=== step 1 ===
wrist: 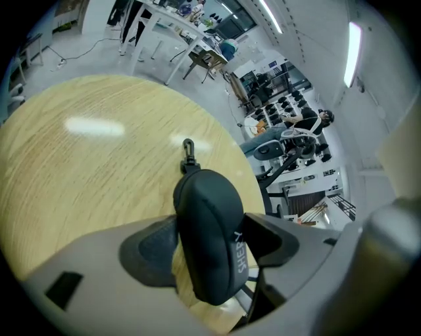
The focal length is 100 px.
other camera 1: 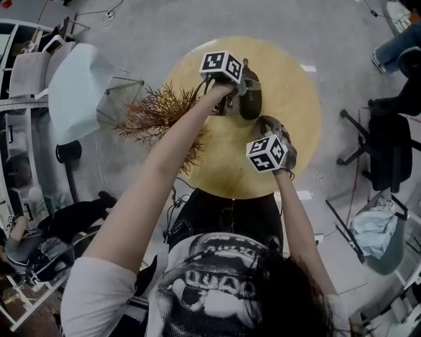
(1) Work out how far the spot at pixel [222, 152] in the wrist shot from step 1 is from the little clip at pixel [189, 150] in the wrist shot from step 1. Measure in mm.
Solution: 81
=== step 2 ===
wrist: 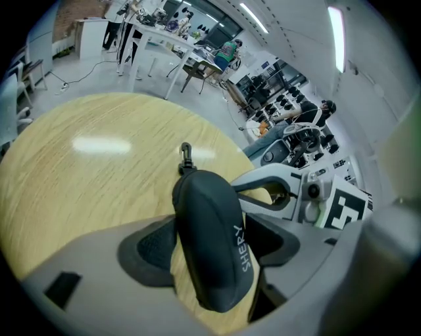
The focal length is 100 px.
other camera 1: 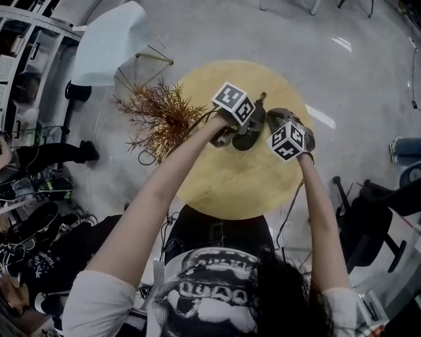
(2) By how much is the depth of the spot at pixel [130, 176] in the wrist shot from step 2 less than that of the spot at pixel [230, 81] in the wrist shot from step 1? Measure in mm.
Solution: 3054
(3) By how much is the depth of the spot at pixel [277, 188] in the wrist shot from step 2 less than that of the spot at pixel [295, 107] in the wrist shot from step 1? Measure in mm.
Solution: 1787
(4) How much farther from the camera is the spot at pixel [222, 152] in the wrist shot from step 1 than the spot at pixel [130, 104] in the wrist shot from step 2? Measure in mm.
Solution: 80
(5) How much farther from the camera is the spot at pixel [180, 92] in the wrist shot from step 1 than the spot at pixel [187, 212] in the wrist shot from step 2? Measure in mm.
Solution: 1122
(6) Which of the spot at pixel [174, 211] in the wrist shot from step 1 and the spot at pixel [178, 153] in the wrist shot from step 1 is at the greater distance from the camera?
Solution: spot at pixel [178, 153] in the wrist shot from step 1
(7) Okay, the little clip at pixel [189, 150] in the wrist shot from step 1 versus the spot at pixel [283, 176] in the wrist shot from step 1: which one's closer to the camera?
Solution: little clip at pixel [189, 150] in the wrist shot from step 1
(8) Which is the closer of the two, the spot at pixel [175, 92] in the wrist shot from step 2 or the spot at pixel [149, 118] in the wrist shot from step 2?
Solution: spot at pixel [149, 118] in the wrist shot from step 2
